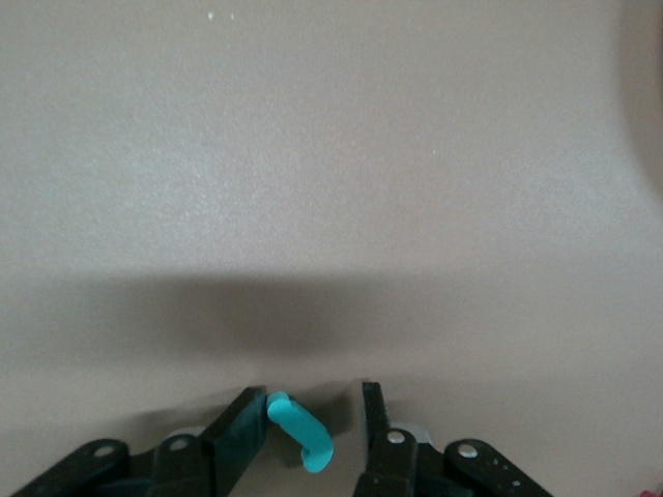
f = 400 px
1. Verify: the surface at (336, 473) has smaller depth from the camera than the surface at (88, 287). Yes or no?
No
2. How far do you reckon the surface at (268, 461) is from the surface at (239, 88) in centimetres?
The estimated distance from the surface at (239, 88) to the surface at (268, 461) is 14.4 cm.
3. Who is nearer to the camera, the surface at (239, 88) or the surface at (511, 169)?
Of the surface at (239, 88) and the surface at (511, 169), the shallower in depth is the surface at (239, 88).
